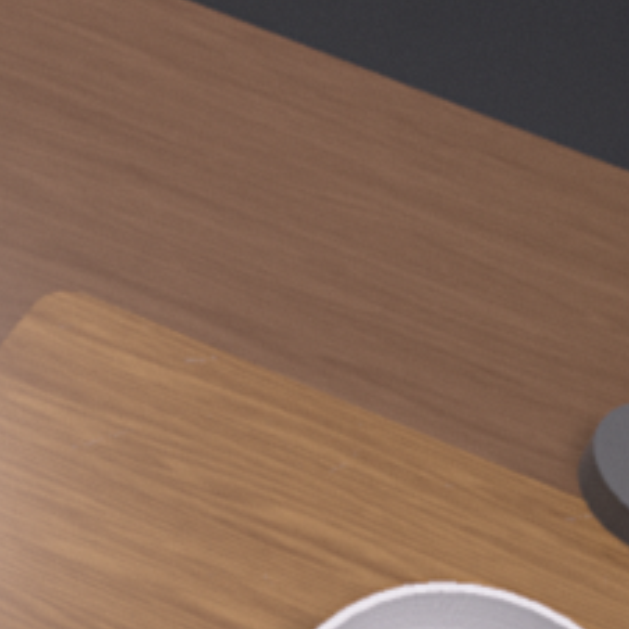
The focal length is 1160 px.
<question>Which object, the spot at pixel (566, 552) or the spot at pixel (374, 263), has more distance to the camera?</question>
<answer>The spot at pixel (374, 263).</answer>
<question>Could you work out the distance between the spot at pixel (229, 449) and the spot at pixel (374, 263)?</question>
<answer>Around 13.8 cm.</answer>
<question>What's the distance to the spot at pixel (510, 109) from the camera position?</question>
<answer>Around 220.1 cm.</answer>
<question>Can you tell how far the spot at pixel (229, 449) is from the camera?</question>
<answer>Around 45.8 cm.</answer>
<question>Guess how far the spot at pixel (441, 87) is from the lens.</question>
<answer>Around 220.6 cm.</answer>
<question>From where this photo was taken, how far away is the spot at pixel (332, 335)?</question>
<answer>Around 51.5 cm.</answer>
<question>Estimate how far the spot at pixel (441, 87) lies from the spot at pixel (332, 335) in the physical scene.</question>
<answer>Around 175.7 cm.</answer>
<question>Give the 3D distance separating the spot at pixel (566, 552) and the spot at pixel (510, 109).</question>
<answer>Around 183.0 cm.</answer>
